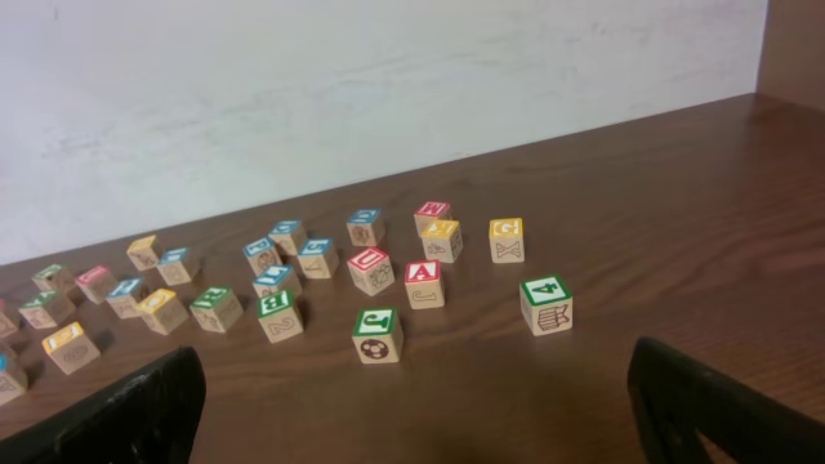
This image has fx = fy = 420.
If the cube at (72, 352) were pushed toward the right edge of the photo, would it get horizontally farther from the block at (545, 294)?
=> no
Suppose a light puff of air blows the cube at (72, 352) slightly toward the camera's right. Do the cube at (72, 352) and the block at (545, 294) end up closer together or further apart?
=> closer together
